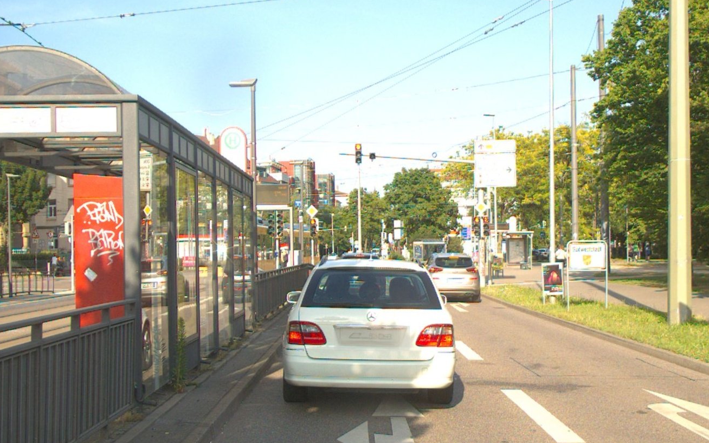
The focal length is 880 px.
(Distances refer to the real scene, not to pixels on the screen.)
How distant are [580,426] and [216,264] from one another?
5391 mm

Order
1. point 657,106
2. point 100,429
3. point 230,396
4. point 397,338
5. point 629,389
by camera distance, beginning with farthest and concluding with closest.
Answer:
point 657,106 → point 629,389 → point 230,396 → point 397,338 → point 100,429

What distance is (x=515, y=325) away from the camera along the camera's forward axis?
19880mm

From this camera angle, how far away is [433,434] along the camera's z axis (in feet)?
24.8

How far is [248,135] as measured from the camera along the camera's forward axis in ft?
57.3

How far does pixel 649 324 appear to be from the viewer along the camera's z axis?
57.2 ft

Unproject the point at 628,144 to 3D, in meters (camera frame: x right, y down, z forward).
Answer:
(10.80, -2.90, 34.37)

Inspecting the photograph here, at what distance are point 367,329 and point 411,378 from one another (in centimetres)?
60

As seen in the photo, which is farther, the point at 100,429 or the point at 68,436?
the point at 100,429

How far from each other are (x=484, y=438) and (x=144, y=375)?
295cm

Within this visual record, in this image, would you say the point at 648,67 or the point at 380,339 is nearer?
the point at 380,339

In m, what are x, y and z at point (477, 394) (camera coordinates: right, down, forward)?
(1.39, 1.87, 9.85)

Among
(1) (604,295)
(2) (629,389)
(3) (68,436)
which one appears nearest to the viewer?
(3) (68,436)

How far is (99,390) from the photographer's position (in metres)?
6.25

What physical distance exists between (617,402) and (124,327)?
5.32 metres

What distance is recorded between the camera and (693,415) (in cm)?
853

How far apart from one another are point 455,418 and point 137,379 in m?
3.04

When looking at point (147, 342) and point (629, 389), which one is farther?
point (629, 389)

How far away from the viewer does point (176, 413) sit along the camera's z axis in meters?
7.71

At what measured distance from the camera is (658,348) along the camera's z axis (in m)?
13.9

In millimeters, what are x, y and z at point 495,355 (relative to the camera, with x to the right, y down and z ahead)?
(2225, 2022, 13742)

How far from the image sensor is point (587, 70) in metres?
33.6

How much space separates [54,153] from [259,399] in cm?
391
